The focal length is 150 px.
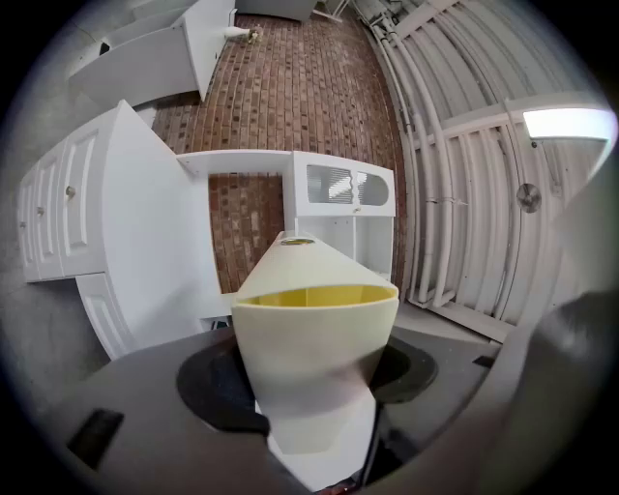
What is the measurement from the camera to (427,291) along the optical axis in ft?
4.221

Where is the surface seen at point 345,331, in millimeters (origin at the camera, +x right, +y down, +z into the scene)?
(14, 34, 55)

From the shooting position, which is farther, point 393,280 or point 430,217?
point 393,280

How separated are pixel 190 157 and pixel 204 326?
81.6cm

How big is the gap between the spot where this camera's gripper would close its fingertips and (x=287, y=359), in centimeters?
5.8

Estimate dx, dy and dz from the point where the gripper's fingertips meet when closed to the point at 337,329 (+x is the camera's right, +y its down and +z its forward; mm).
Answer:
(3, -21, -56)

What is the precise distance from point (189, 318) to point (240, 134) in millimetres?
1109

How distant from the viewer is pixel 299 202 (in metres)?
0.650

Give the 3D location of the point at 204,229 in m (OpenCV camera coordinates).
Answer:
(-0.602, -0.106, 0.719)

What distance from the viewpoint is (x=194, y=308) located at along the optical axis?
56.1 cm

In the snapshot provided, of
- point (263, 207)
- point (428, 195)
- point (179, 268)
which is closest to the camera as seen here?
point (179, 268)

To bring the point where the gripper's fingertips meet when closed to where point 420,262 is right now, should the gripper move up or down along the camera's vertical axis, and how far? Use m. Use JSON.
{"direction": "down", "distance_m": 0.103}

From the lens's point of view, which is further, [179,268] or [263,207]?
[263,207]

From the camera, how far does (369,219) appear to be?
1.099m

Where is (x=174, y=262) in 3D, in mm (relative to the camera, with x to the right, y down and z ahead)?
(-541, 56, 455)

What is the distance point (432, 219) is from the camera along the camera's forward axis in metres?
1.156

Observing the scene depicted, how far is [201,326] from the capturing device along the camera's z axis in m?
0.580

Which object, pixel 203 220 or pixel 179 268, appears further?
pixel 203 220

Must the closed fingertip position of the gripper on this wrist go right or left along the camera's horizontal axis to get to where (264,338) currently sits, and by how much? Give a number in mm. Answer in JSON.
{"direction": "left", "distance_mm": 27}

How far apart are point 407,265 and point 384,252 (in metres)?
0.852

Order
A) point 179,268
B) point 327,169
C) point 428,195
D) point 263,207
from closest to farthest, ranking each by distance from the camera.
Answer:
point 179,268 → point 327,169 → point 263,207 → point 428,195

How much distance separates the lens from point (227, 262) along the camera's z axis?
871 millimetres

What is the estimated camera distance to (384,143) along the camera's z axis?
1.227 metres

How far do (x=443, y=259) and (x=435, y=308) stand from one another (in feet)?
2.166

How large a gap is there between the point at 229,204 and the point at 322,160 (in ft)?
2.009

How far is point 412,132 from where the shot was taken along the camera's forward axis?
3.813 ft

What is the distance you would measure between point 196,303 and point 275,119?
127.1 cm
